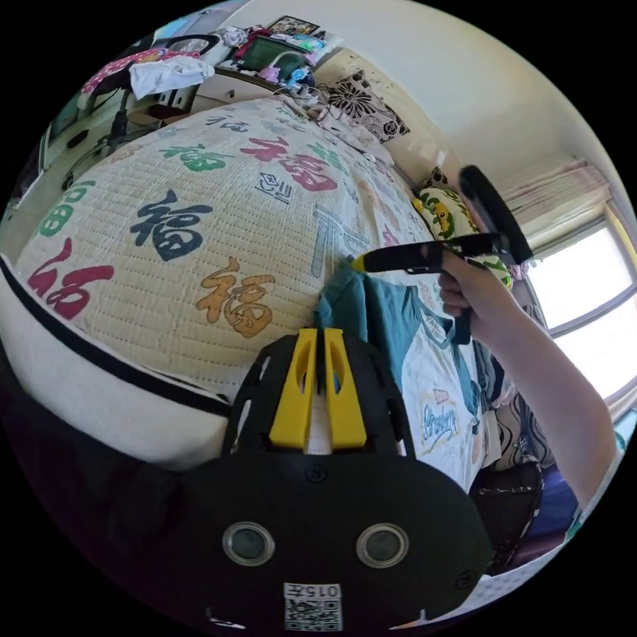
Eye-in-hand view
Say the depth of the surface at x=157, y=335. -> 12 centimetres
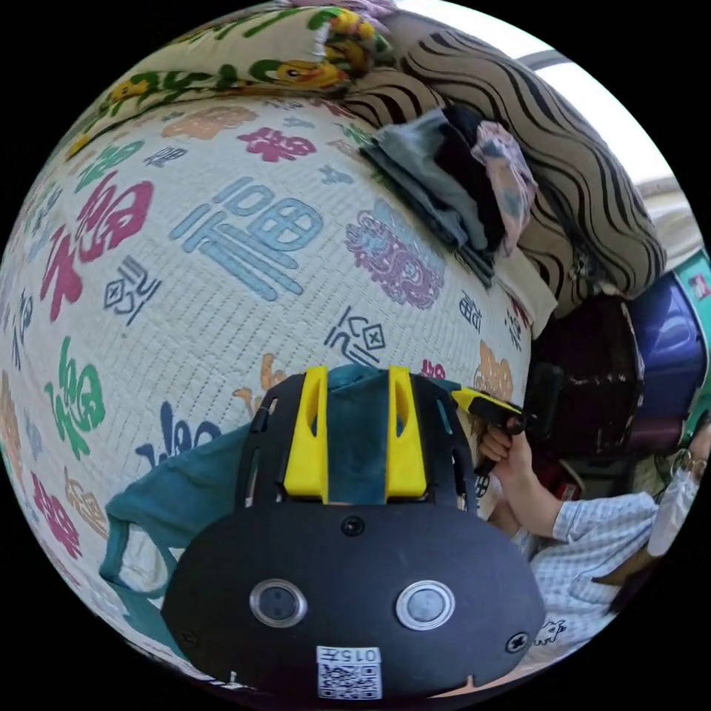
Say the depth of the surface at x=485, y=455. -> 33 centimetres
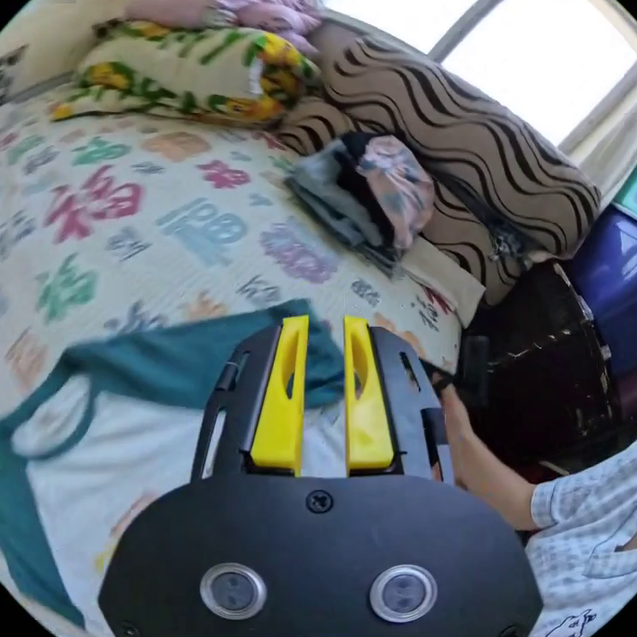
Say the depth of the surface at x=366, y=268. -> 69 centimetres
